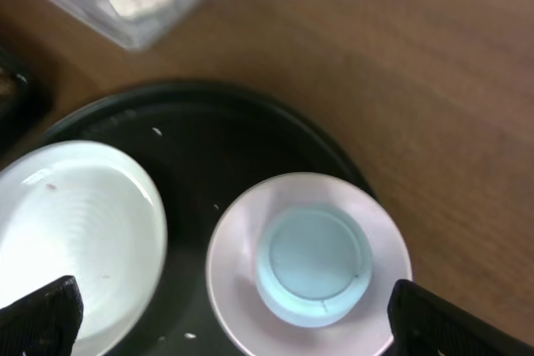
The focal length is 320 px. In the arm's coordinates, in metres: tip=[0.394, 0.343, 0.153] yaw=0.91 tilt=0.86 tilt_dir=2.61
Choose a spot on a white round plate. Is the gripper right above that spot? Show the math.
White round plate: pixel (265, 336)
Going straight down, the gripper lands at: (260, 308)
Offset right in the image ≈ 0.003 m
Offset up in the image ≈ -0.017 m
Image right, in the arm's axes = (cos(yaw), sin(yaw)) = (cos(0.91), sin(0.91)) = (0.614, 0.790)
Image up, in the arm's axes = (-sin(yaw), cos(yaw)) = (-0.790, 0.614)
Move = offset right × image right + offset up × image up = 0.003 × (0.614, 0.790) + (-0.017) × (-0.790, 0.614) = (0.015, -0.008) m
New position = tip + move = (0.394, 0.343) + (0.015, -0.008) = (0.409, 0.335) m
Length of the move = √(0.015² + (-0.008)²) = 0.017 m
Lined up (within 0.02 m)? 0.017 < 0.02, so yes
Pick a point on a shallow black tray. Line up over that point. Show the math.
Shallow black tray: pixel (212, 137)
Going straight down, the gripper lands at: (260, 308)
Offset right in the image ≈ -0.040 m
Offset up in the image ≈ 0.146 m
Image right, in the arm's axes = (cos(yaw), sin(yaw)) = (cos(0.91), sin(0.91)) = (0.614, 0.790)
Image up, in the arm's axes = (-sin(yaw), cos(yaw)) = (-0.790, 0.614)
Move = offset right × image right + offset up × image up = -0.040 × (0.614, 0.790) + 0.146 × (-0.790, 0.614) = (-0.140, 0.058) m
New position = tip + move = (0.394, 0.343) + (-0.140, 0.058) = (0.254, 0.401) m
Length of the move = √((-0.140)² + 0.058²) = 0.152 m
Already lined up (within 0.02 m)? 0.152 ≥ 0.02, so no
